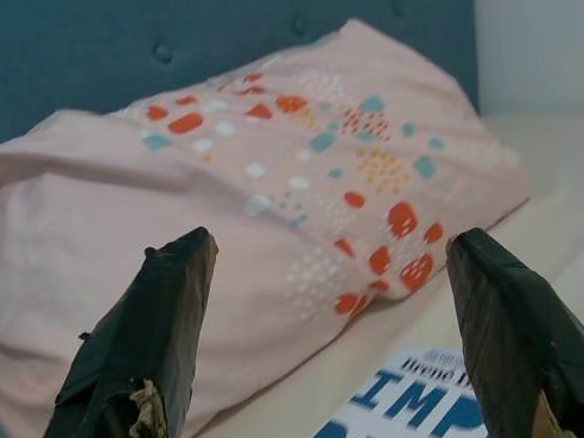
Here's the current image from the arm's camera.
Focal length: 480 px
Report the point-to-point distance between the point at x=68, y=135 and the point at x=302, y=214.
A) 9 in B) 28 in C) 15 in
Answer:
A
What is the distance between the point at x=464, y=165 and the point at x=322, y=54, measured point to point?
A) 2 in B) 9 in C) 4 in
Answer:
B
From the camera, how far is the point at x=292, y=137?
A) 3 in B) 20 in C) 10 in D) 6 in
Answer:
B
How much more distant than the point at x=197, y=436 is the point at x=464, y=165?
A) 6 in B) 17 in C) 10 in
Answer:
A
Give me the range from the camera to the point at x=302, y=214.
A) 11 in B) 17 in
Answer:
B
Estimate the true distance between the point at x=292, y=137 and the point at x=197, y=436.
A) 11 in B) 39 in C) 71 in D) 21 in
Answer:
A
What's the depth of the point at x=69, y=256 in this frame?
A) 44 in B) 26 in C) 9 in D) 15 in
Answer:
D
